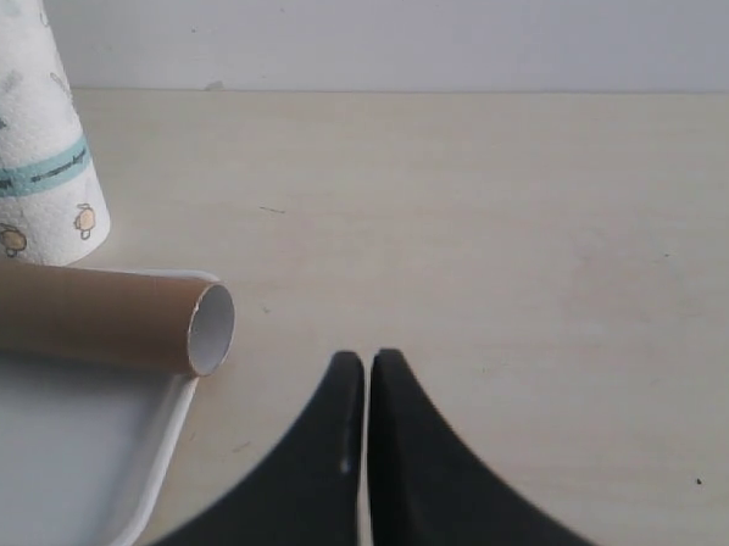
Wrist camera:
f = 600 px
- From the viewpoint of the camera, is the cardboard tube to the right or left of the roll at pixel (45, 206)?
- Right
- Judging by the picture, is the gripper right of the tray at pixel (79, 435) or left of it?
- Right
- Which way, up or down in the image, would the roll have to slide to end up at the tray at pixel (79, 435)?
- Down
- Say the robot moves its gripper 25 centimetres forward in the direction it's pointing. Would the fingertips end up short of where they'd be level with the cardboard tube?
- No
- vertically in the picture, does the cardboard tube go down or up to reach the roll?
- Up
